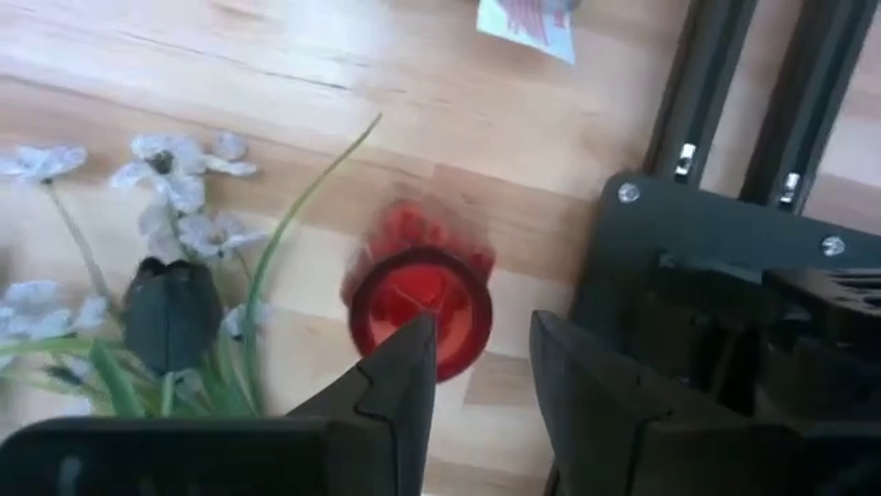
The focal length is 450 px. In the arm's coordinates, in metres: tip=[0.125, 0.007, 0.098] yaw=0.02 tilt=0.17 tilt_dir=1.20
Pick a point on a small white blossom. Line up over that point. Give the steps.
Small white blossom: pixel (215, 236)
Where the gripper would land: (453, 252)
Error right in the image ≈ -0.104 m
Error up in the image ≈ 0.007 m
Image right, in the arm's axes = (cos(yaw), sin(yaw)) = (cos(0.02), sin(0.02)) = (1.000, 0.020)
Image up, in the arm's axes = (-sin(yaw), cos(yaw)) = (-0.020, 1.000)
Move = error right × image right + error up × image up = -0.104 × (1.000, 0.020) + 0.007 × (-0.020, 1.000) = (-0.104, 0.005) m
Target = tip + move = (0.125, 0.007) + (-0.104, 0.005) = (0.021, 0.012) m
Length of the move = √((-0.104)² + 0.005²) = 0.104 m
Lined up before moving (within 0.02 m)? 0.104 ≥ 0.02, so no
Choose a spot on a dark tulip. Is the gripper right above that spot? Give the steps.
Dark tulip: pixel (172, 310)
Where the gripper would land: (453, 252)
Error right in the image ≈ -0.112 m
Error up in the image ≈ -0.019 m
Image right, in the arm's axes = (cos(yaw), sin(yaw)) = (cos(0.02), sin(0.02)) = (1.000, 0.020)
Image up, in the arm's axes = (-sin(yaw), cos(yaw)) = (-0.020, 1.000)
Move = error right × image right + error up × image up = -0.112 × (1.000, 0.020) + (-0.019) × (-0.020, 1.000) = (-0.112, -0.021) m
Target = tip + move = (0.125, 0.007) + (-0.112, -0.021) = (0.013, -0.014) m
Length of the move = √((-0.112)² + (-0.021)²) = 0.114 m
Lined up (within 0.02 m)? 0.114 ≥ 0.02, so no
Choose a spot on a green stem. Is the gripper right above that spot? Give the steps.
Green stem: pixel (99, 281)
Where the gripper would land: (453, 252)
Error right in the image ≈ -0.167 m
Error up in the image ≈ -0.018 m
Image right, in the arm's axes = (cos(yaw), sin(yaw)) = (cos(0.02), sin(0.02)) = (1.000, 0.020)
Image up, in the arm's axes = (-sin(yaw), cos(yaw)) = (-0.020, 1.000)
Move = error right × image right + error up × image up = -0.167 × (1.000, 0.020) + (-0.018) × (-0.020, 1.000) = (-0.167, -0.021) m
Target = tip + move = (0.125, 0.007) + (-0.167, -0.021) = (-0.042, -0.014) m
Length of the move = √((-0.167)² + (-0.021)²) = 0.168 m
Lined up (within 0.02 m)? 0.168 ≥ 0.02, so no
